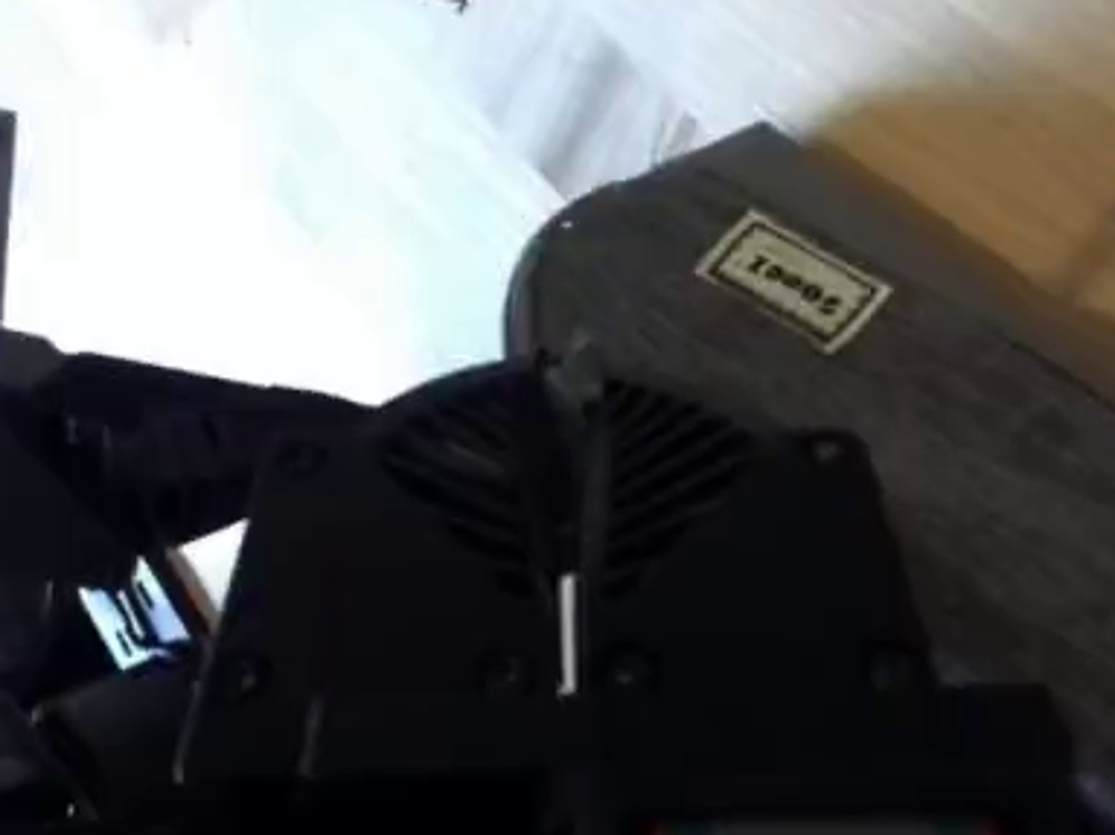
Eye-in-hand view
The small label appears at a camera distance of 0.226 metres.
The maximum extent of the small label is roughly 0.036 metres.
